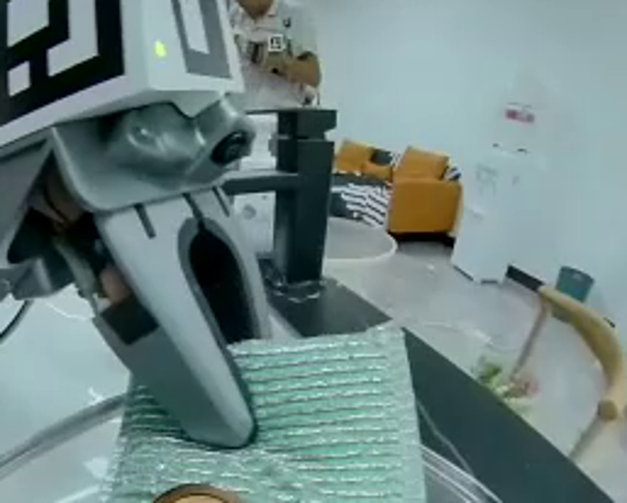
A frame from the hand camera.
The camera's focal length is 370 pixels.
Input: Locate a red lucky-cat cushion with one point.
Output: Not in frame.
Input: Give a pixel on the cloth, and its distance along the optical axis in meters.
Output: (303,426), 0.13 m
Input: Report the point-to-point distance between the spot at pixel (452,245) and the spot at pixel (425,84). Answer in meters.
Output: 1.37
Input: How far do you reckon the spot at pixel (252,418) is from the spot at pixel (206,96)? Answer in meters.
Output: 0.12
